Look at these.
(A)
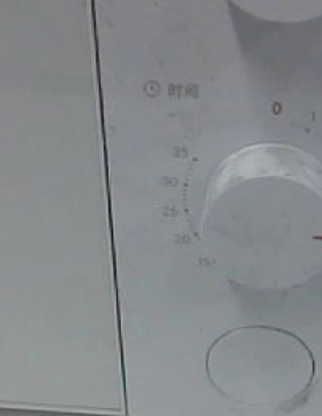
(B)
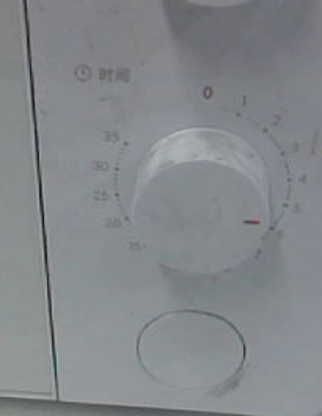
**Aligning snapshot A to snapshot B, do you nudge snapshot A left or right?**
left

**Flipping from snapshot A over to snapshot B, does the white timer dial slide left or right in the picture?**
left

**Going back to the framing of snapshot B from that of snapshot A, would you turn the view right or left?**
right

